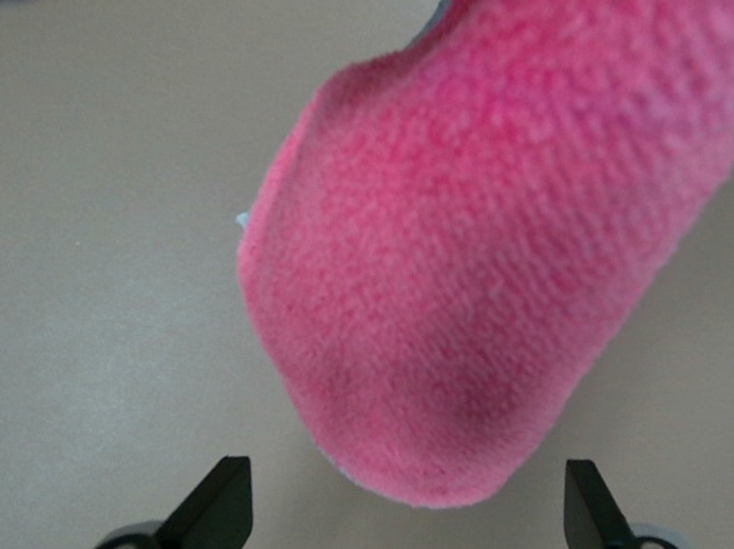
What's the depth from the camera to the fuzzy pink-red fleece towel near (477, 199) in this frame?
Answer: ~2.7 inches
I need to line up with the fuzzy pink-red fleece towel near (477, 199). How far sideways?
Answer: Right 0.6 inches
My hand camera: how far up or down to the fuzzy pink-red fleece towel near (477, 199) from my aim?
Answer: Up 3.1 inches
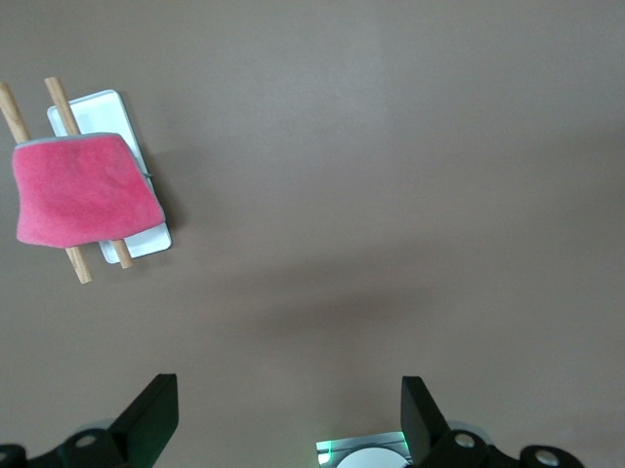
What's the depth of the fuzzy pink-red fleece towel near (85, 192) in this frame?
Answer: ~17.8 inches
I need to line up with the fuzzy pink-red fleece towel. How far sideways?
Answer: Left 10.5 inches
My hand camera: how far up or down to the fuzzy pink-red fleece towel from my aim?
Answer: Up 3.6 inches
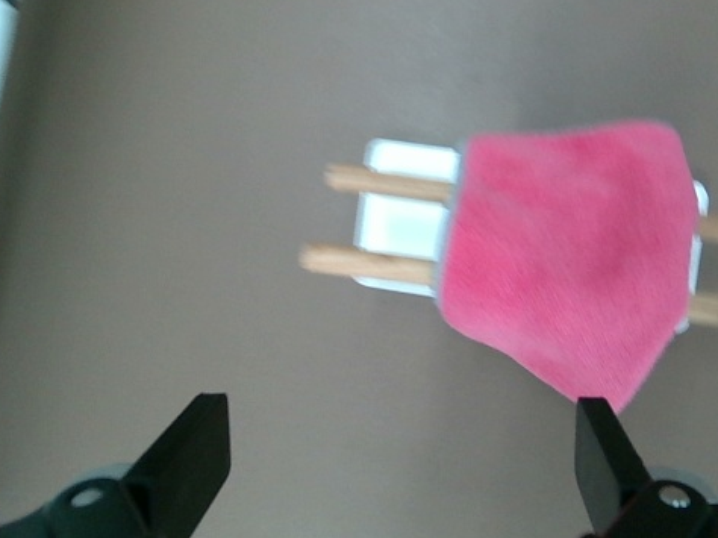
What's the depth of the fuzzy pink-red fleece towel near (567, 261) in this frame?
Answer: ~11.1 inches
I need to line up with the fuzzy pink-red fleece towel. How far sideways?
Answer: Right 2.8 inches
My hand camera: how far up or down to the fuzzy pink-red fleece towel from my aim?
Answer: Up 0.6 inches
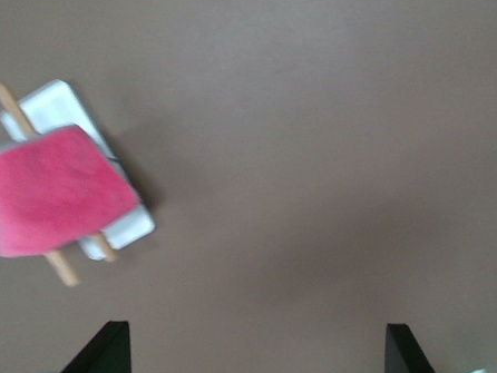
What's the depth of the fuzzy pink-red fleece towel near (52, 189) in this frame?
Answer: ~19.4 inches
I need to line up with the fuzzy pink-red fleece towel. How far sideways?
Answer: Left 10.2 inches
